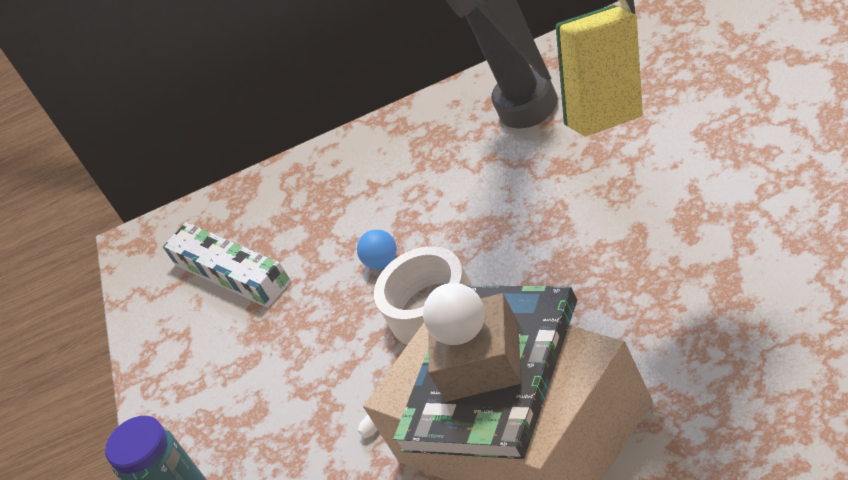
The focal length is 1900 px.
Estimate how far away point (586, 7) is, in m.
2.469
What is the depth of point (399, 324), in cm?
198.7
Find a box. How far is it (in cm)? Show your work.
Location: (479, 355)
Opposite edges: (428, 359), (518, 336)
Size in pixels = sqrt((518 - 428)^2 + (359 - 336)^2) = 93 px
Actual size: about 8.8 cm
Distance from the camera = focal length * actual size / size in pixels = 1900 * 8.8 / 93 = 179.8 cm
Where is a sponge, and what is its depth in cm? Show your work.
Location: (599, 70)
Opposite edges: (595, 11), (605, 129)
Size in pixels = sqrt((605 - 595)^2 + (129 - 11)^2) = 118 px
Actual size: about 11.0 cm
Distance from the camera = focal length * actual size / size in pixels = 1900 * 11.0 / 118 = 177.1 cm
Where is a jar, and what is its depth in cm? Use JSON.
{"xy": [148, 452], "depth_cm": 183.8}
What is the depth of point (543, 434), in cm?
173.9
